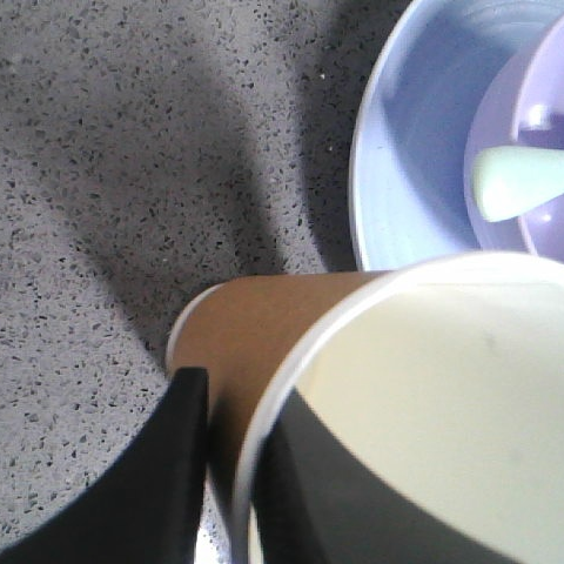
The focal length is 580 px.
Counting pixel columns from the left edge, does the spoon at <516, 179> come after the middle column?
yes
For the spoon at <516, 179> to be deleted by the crop, which half of the frame should be trimmed off, right or left?
right
To drop the bowl at <552, 91> out of the shot soonest, which way should the camera pan, left or right?
left
